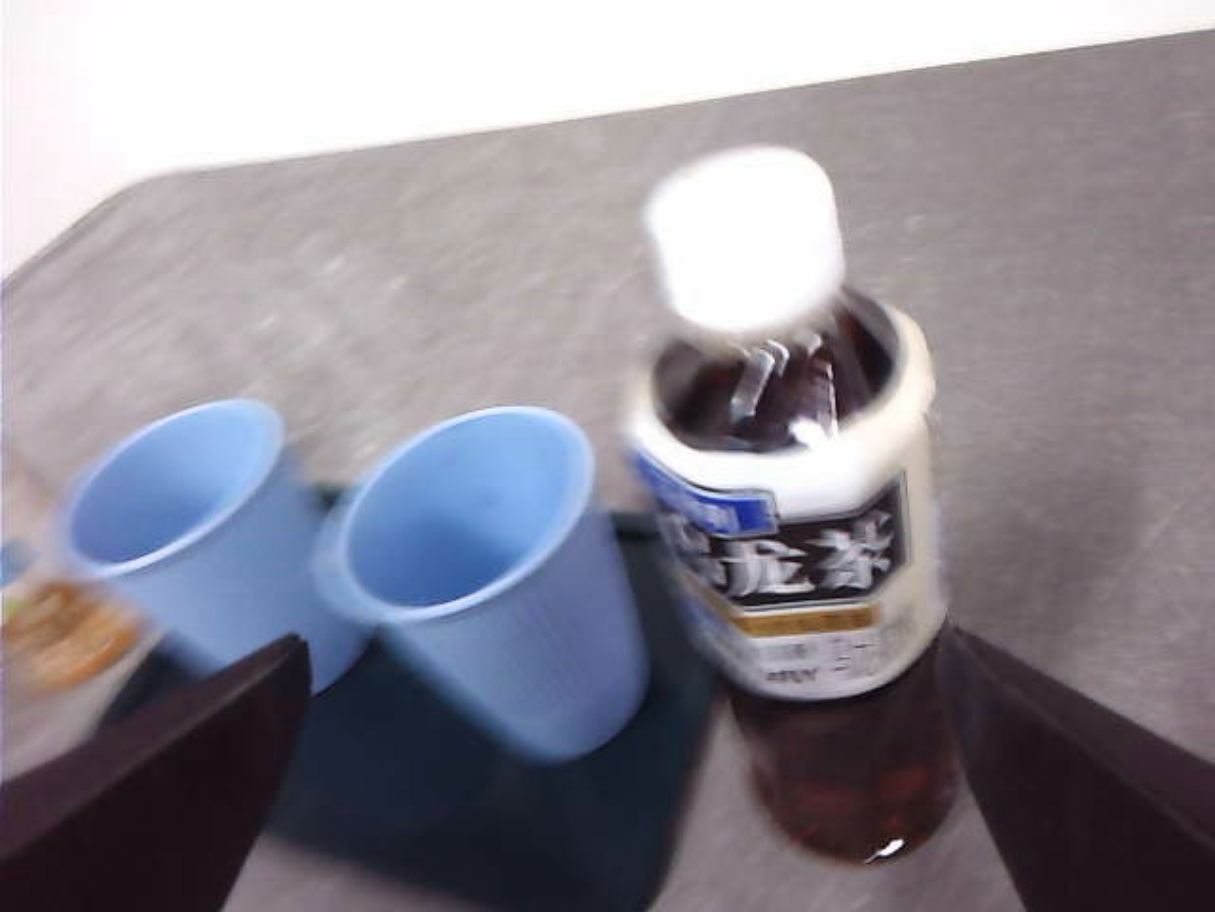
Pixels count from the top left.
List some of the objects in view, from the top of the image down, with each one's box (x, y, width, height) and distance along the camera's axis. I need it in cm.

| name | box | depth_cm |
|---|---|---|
| oolong tea bottle | [630, 146, 327, 717] | 14.8 |
| blue plastic cup | [61, 399, 307, 295] | 34.9 |
| blue plastic cup | [317, 407, 330, 355] | 31.3 |
| black tray | [101, 515, 615, 395] | 31.6 |
| brown object | [4, 581, 136, 109] | 38.7 |
| brown object | [729, 638, 230, 225] | 21.9 |

